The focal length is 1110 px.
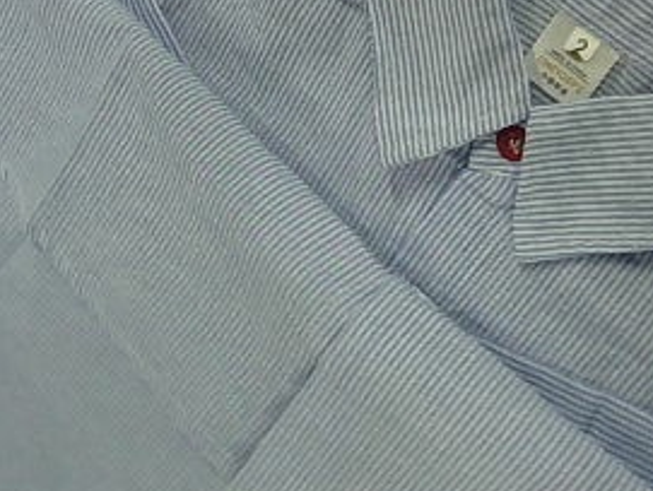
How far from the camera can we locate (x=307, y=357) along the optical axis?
37.9cm

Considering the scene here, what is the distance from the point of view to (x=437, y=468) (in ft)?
1.185

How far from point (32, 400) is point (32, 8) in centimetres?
14.9

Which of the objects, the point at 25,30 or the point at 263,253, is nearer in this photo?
the point at 263,253

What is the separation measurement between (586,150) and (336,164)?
85 mm

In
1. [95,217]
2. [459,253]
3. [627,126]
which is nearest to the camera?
[627,126]

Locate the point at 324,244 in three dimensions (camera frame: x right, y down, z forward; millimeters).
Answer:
(-1, -1, 375)

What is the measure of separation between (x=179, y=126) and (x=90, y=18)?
54 mm

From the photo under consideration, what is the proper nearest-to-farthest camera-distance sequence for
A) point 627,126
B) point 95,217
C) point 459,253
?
1. point 627,126
2. point 459,253
3. point 95,217

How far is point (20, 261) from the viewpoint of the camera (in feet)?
1.399

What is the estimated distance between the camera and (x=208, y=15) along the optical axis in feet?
1.296

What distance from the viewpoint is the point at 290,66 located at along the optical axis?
15.24 inches

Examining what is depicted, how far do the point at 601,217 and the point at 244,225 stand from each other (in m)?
0.120

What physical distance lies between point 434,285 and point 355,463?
0.213 ft

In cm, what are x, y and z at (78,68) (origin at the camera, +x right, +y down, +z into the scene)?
(-9.1, -6.5, 40.5)

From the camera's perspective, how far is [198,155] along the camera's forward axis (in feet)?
1.276

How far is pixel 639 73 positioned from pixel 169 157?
16.3 centimetres

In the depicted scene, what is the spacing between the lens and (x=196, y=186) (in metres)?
0.390

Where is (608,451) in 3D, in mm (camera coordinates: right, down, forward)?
(88, 64, 351)

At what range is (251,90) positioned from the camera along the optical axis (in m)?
0.390

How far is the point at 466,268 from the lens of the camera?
0.368 m

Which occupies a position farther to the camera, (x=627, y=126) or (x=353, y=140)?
(x=353, y=140)
